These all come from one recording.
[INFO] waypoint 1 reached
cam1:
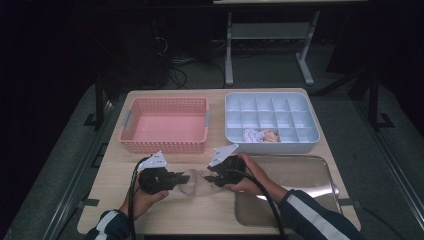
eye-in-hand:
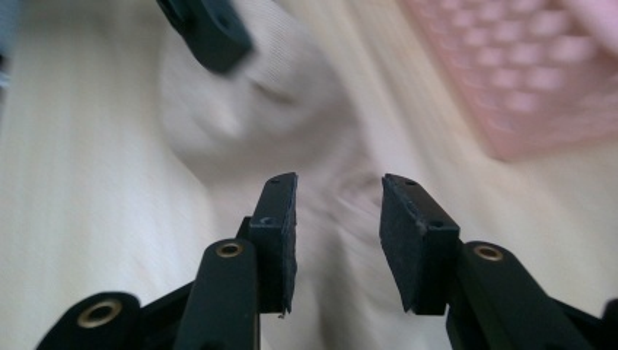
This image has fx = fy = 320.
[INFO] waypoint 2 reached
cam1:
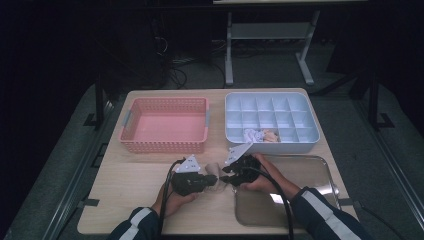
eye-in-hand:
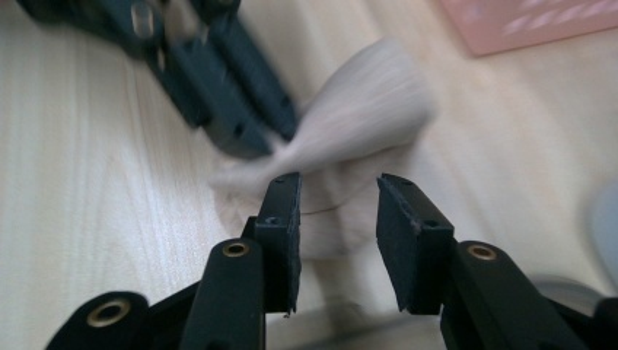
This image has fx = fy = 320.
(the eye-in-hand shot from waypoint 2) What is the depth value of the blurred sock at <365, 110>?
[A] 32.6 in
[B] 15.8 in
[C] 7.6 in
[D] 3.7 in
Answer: D
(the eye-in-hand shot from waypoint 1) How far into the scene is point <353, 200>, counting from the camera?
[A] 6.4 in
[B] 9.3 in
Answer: A
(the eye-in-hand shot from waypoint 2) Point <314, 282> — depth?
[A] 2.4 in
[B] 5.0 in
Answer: B
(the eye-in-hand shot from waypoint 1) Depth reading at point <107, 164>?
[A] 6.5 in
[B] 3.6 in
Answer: A
